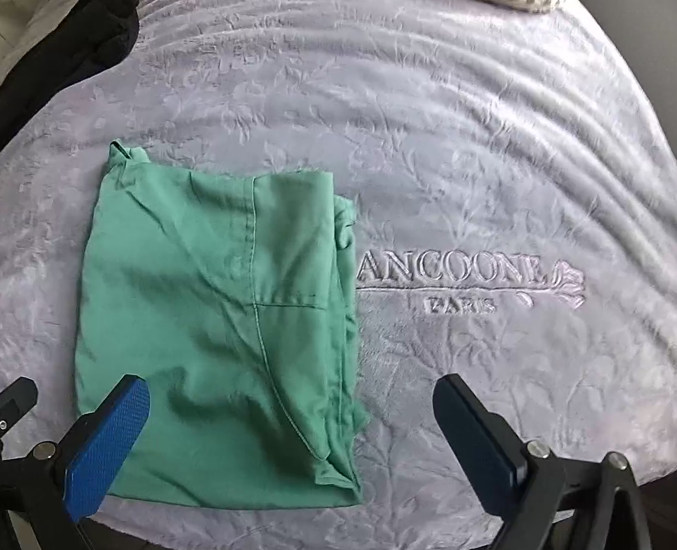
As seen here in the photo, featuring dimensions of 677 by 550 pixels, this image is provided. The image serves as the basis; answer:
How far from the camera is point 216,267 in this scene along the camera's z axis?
0.25 metres

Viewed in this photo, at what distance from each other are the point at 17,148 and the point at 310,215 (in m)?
0.55

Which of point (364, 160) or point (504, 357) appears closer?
point (504, 357)

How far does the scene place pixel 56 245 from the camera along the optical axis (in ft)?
1.03

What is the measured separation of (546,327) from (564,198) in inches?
5.61

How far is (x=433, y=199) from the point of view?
298 mm

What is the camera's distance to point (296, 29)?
1.195 feet

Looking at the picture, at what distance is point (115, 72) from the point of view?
367 mm

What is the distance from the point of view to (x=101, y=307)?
242 mm

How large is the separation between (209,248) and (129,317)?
0.09 metres

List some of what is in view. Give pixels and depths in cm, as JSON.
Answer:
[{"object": "green garment", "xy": [217, 324], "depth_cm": 23.6}, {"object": "lilac bedspread", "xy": [490, 139], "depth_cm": 31.4}]

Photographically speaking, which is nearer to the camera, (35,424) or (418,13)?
(35,424)

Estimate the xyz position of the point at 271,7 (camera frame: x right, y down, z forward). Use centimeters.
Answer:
(-8.3, -40.6, 38.6)

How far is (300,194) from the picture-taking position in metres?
0.27

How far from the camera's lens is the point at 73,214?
1.060 feet

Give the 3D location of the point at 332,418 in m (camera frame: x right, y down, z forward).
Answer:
(-0.002, 0.096, 0.214)

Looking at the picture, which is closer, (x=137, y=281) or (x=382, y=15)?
(x=137, y=281)

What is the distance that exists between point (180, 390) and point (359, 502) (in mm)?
156
